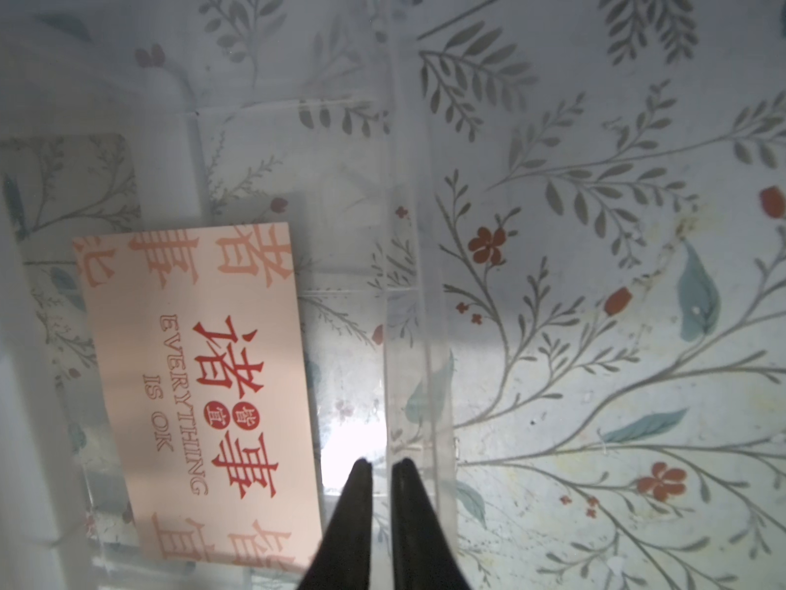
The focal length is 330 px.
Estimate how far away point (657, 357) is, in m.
0.116
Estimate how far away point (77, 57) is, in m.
0.129
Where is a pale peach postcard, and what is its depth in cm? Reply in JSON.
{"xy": [190, 296], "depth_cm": 13.9}
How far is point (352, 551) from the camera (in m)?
0.063
